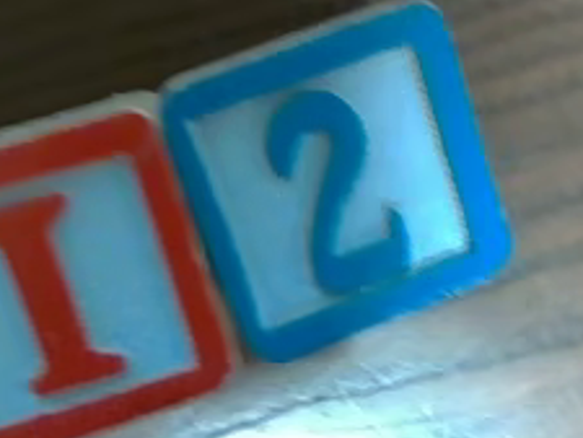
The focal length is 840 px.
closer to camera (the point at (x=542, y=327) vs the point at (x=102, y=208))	the point at (x=102, y=208)
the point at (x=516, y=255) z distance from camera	12.1 centimeters
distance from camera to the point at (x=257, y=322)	8.6 centimeters
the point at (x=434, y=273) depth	8.7 centimeters
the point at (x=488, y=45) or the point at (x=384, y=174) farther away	the point at (x=488, y=45)
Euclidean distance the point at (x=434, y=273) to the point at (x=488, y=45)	4.2 centimeters
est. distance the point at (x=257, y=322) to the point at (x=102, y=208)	1.9 centimeters
